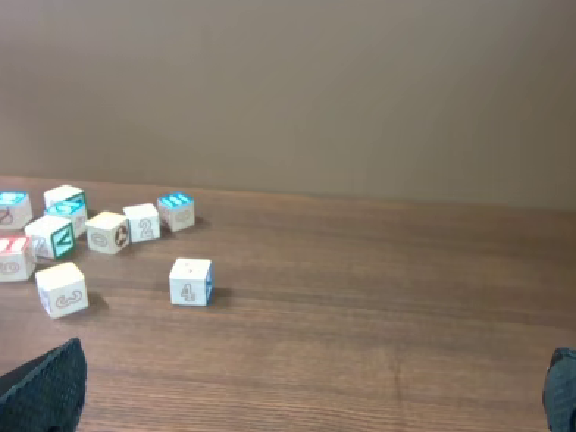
Input: Along the direction of approach, how far does the pale block at [141, 213] lie ahead of the tips?
A. 79.2 cm B. 37.1 cm
Output: B
Input: Sideways move to line up with the plain block at [12, 260], please.
A. 26.9 cm left B. 26.9 cm right
Output: A
Input: sideways offset the pale block at [141, 213] vs gripper
A. 18.4 cm right B. 18.4 cm left
Output: B
